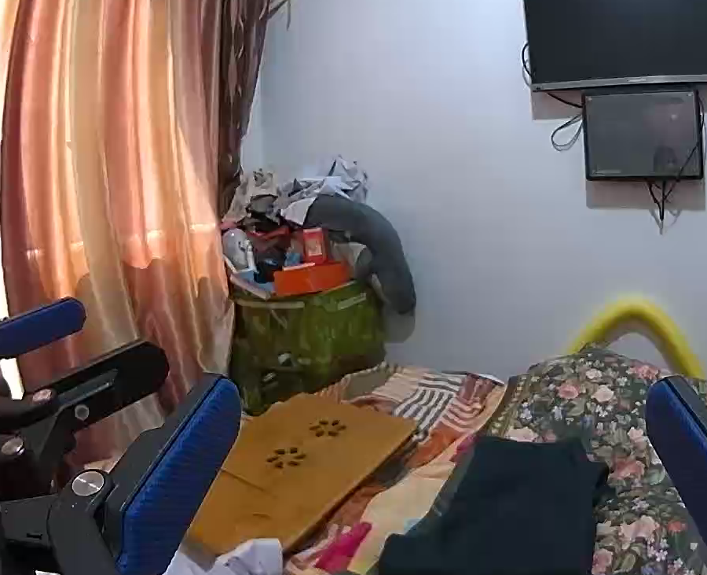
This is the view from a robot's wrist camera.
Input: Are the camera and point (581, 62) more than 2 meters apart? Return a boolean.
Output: False
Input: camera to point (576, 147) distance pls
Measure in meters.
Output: 1.42
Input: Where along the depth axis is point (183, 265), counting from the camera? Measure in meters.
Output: 1.74
